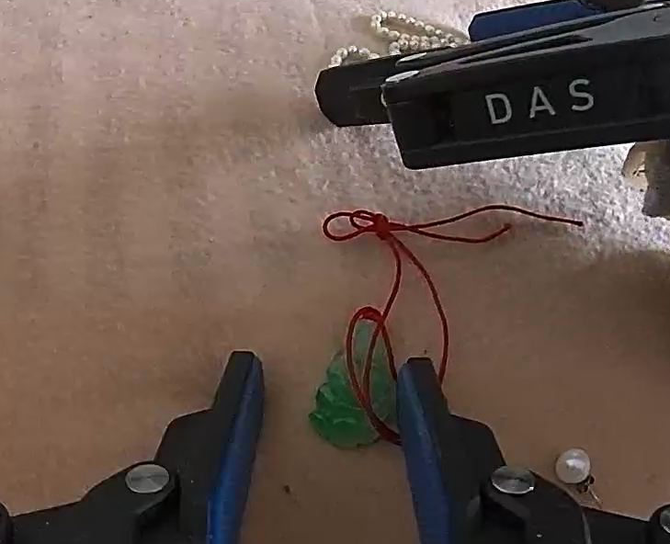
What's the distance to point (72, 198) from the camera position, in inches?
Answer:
Around 5.6 inches
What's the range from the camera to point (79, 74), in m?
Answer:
Around 0.167 meters
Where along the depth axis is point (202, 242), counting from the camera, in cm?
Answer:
Around 14.2 centimeters
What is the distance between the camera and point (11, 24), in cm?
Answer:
Around 17.7 centimeters
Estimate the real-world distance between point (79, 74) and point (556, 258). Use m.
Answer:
Around 0.162 meters
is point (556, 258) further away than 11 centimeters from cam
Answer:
Yes
